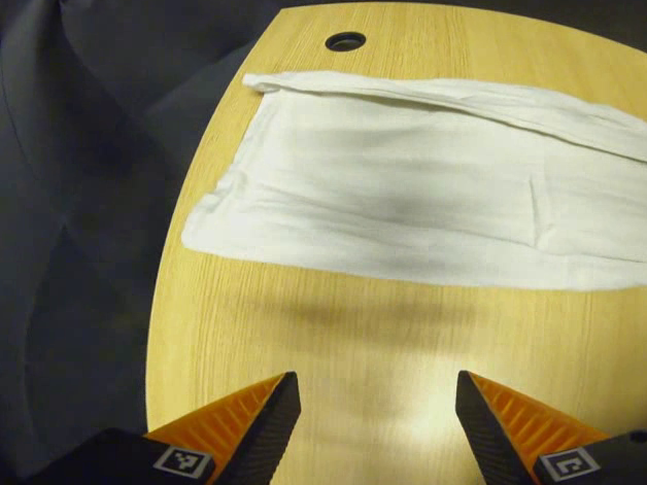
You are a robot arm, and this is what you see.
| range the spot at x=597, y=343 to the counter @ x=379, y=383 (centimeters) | 19.8 |
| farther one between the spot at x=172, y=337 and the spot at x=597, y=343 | spot at x=172, y=337 |
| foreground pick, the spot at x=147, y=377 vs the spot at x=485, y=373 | spot at x=485, y=373 |
